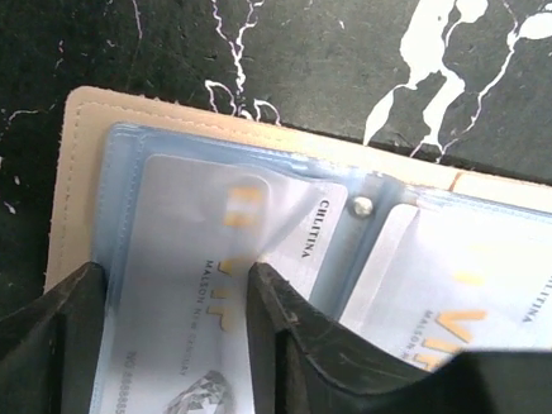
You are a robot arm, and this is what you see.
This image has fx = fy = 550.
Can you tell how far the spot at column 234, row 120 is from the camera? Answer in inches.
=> 5.4 inches.
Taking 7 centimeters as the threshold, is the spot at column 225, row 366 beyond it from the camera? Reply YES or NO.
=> YES
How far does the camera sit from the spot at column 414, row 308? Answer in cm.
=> I'd say 15.7 centimeters.
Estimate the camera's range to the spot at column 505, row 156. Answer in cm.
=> Roughly 15.6 centimeters.
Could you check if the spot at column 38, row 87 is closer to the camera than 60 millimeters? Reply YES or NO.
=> NO
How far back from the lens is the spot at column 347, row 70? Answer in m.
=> The depth is 0.139 meters.
